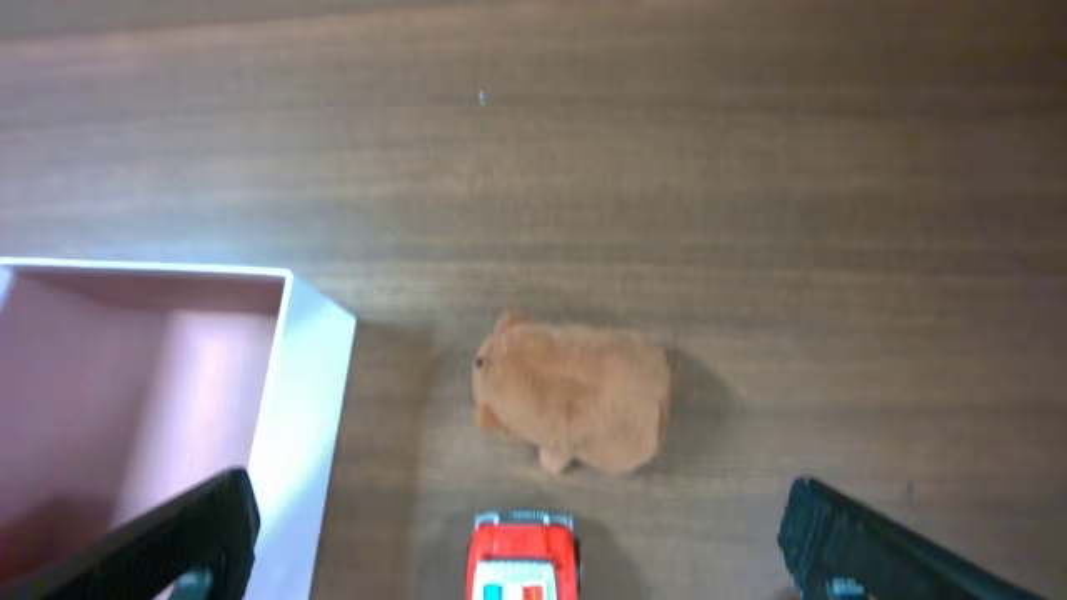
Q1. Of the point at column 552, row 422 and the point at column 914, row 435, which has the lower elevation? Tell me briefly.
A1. It's the point at column 914, row 435.

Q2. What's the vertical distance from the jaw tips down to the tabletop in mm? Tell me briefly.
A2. The drop is 247 millimeters.

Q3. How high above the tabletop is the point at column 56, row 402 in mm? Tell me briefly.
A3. It's 27 millimeters up.

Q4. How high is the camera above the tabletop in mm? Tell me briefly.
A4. The camera is at 348 millimeters.

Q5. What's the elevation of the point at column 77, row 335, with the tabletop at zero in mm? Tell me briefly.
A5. Its height is 27 millimeters.

